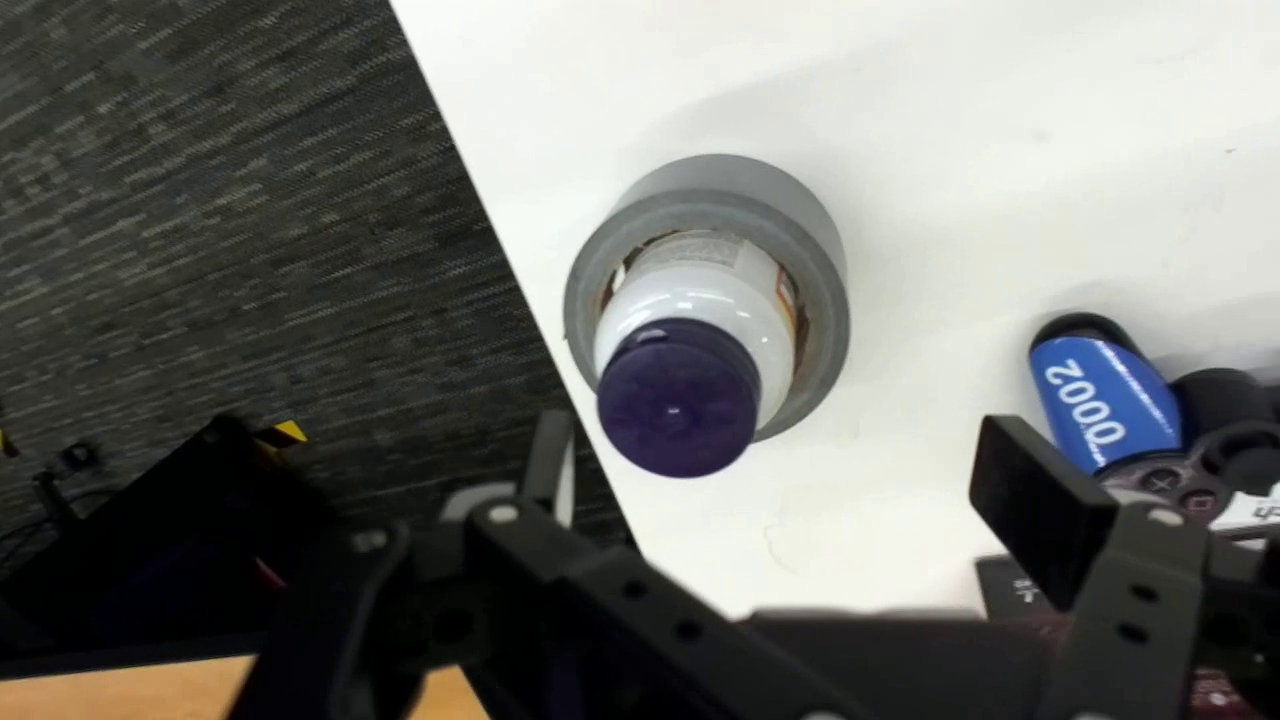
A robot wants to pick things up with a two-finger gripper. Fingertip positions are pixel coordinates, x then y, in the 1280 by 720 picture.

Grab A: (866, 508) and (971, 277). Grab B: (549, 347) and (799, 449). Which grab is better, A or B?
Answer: B

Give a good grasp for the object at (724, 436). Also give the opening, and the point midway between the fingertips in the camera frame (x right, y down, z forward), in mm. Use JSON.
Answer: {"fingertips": [[548, 358], [833, 419]], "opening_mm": 88, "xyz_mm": [14, 9, 221]}

